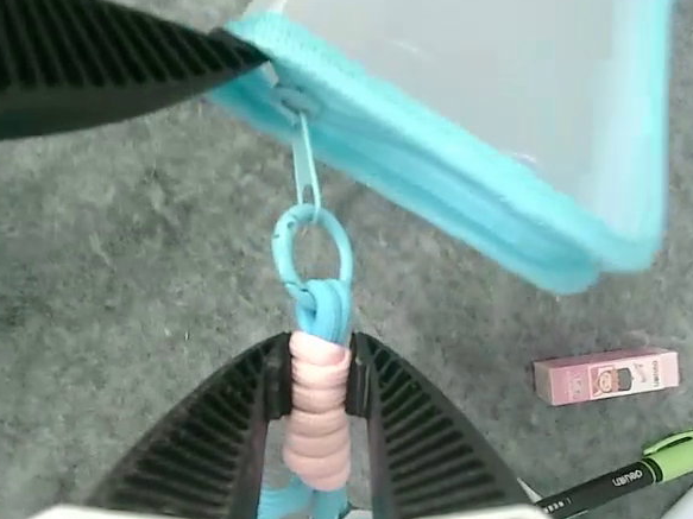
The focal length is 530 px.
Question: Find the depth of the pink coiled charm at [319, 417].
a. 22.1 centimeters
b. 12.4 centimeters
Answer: b

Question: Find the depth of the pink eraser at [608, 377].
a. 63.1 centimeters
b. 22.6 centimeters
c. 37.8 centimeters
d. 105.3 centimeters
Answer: b

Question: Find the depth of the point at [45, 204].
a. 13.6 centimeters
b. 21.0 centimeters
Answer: b

